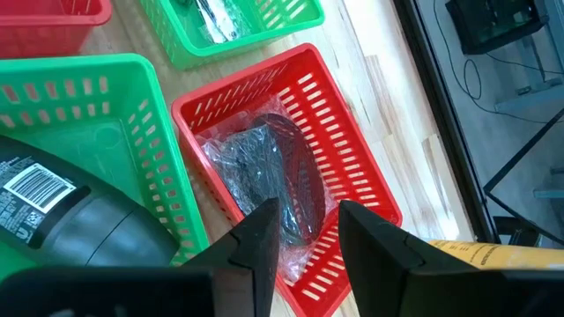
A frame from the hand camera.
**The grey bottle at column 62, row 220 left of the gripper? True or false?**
True

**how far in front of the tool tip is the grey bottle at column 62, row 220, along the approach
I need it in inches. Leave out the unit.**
0.4

